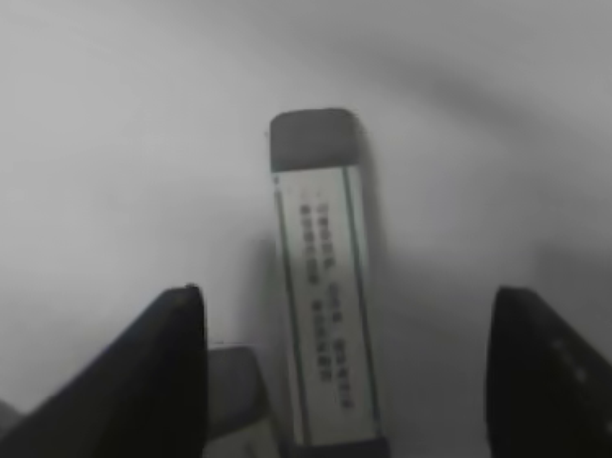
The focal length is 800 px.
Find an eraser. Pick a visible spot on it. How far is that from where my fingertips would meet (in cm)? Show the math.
Where the fingertips would meet: at (343, 344), depth ≈ 12.0 cm
Eraser: at (328, 299), depth ≈ 14.4 cm
Ahead = object depth - fingertip depth = 14.4 - 12.0 = 2.4 cm
Right of the fingertips ≈ -0.2 cm
Down from the fingertips ≈ -0.2 cm
Total distance = √(ahead² + right² + down²) = √(2.4² + (-0.2)² + (-0.2)²) = 2.4 cm
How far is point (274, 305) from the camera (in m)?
0.153
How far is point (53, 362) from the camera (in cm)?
15.3
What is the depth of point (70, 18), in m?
0.157
